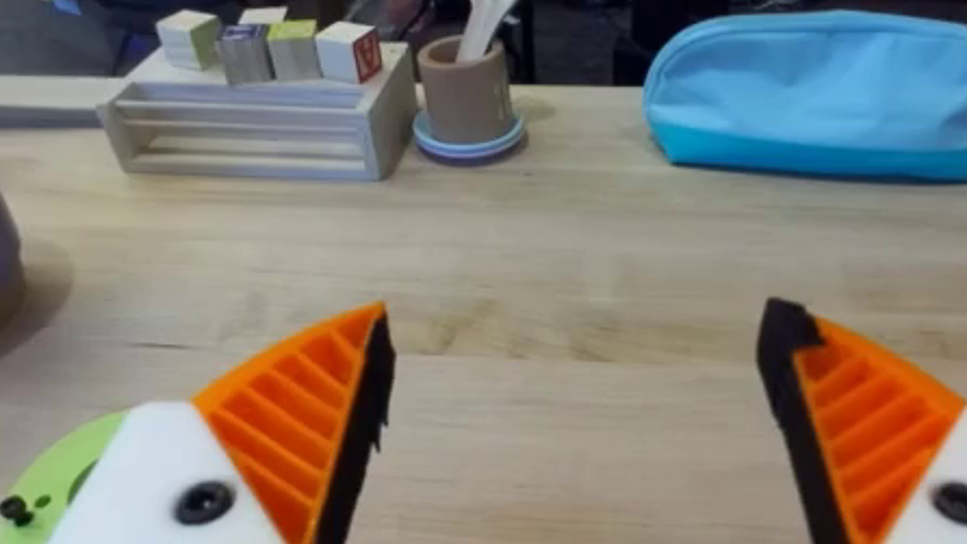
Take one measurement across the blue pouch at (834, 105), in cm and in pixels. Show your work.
Real size ≈ 10.1 cm
Edge pixels: (829, 175), (841, 12)
Apparent size = √((841 − 829)² + (175 − 12)²) = 163 px
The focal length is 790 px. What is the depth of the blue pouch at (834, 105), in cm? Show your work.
Distance from the camera = focal length × real size ÷ apparent size = 790 × 10.1 ÷ 163 = 49.0 cm
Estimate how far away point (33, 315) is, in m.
0.433
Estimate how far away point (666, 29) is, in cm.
150.9
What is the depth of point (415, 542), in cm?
32.2
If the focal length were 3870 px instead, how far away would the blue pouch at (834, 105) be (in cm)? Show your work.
Distance from the camera = focal length × real size ÷ apparent size = 3870 × 10.1 ÷ 163 = 239.8 cm
